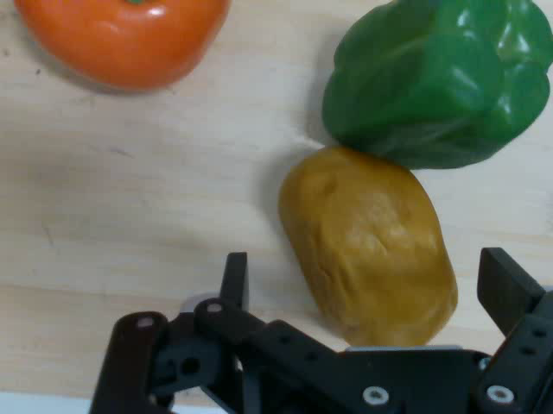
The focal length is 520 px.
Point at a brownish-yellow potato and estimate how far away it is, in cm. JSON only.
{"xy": [367, 241], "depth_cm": 19.9}
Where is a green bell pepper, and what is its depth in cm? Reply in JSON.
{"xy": [441, 77], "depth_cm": 17.7}
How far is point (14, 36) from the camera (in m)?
0.23
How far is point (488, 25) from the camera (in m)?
0.18
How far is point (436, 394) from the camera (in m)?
0.10
